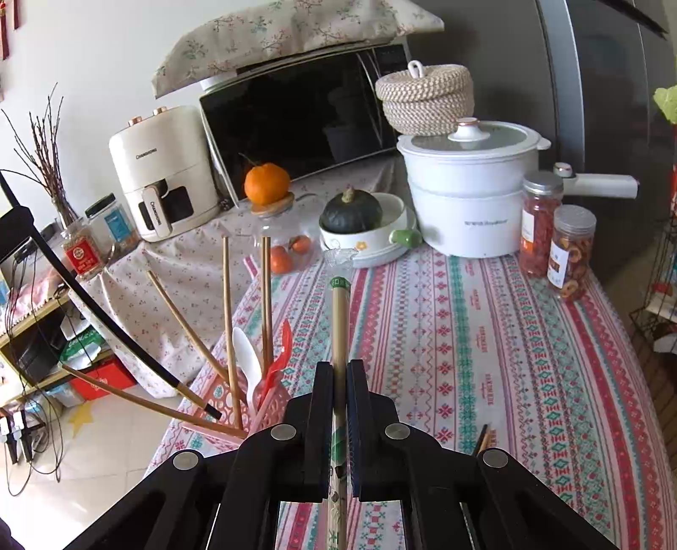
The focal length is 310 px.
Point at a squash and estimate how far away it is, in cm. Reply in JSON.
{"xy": [353, 210], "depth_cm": 49.7}
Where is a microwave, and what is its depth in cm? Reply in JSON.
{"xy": [306, 113], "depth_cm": 57.8}
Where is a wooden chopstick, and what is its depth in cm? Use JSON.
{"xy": [233, 384], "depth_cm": 27.0}
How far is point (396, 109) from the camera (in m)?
0.45
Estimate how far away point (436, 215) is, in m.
0.45
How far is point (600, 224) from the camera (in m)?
0.55
